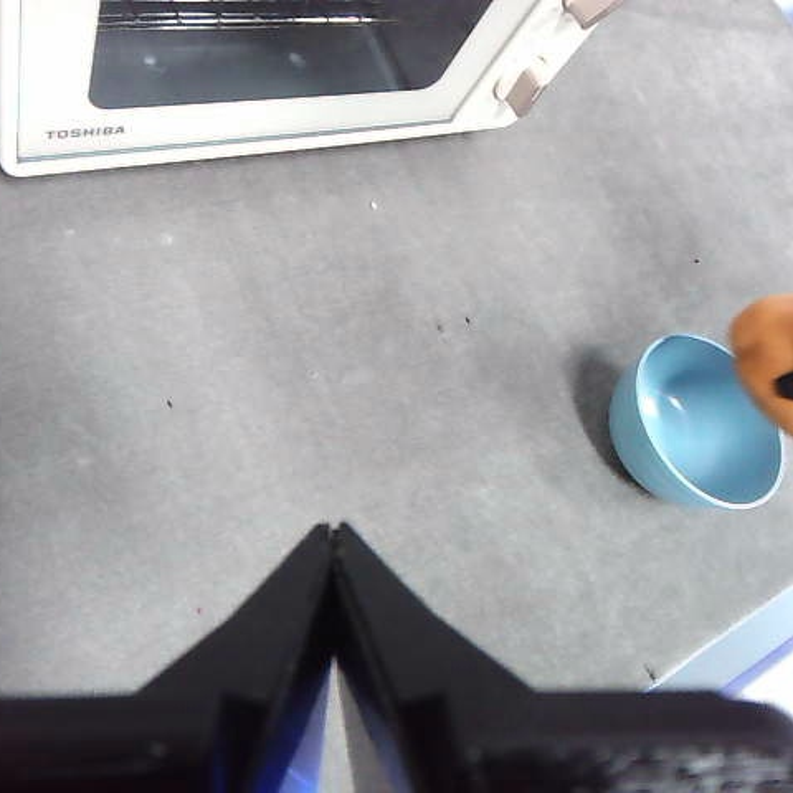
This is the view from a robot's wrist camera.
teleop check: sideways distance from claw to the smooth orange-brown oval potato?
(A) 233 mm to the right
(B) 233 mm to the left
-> (A)
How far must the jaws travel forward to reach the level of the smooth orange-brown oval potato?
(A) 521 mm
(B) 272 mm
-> (B)
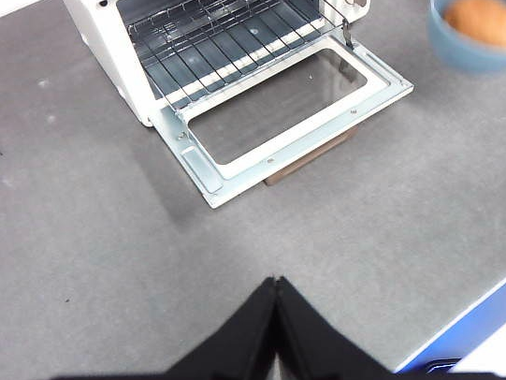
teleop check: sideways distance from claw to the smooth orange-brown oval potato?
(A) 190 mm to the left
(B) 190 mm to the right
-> (B)
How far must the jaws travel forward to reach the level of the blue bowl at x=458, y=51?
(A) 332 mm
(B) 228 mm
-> (A)
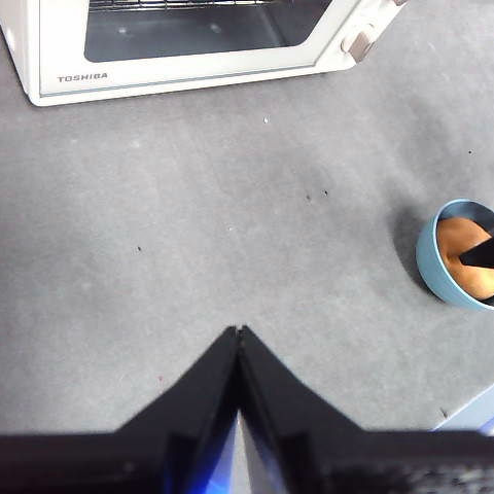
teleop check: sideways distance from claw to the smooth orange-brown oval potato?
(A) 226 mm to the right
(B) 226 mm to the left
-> (A)
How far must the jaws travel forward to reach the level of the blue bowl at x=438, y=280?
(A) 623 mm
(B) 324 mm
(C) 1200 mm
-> (B)
